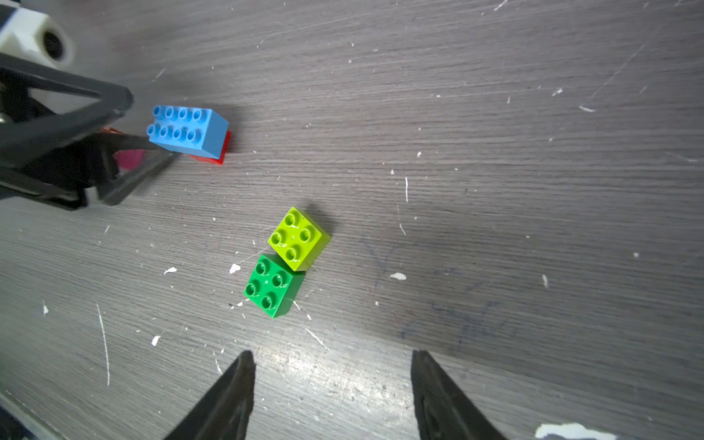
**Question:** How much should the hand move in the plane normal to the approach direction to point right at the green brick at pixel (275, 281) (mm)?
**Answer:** 48 millimetres to the left and 25 millimetres down.

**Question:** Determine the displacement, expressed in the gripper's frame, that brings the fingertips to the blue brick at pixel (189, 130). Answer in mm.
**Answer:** 122 millimetres to the left, 61 millimetres up and 140 millimetres forward.

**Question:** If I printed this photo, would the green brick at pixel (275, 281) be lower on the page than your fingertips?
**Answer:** No.

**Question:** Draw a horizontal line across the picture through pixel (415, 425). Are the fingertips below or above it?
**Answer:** Above.

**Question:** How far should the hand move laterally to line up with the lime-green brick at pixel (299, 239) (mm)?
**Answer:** 31 millimetres to the left.

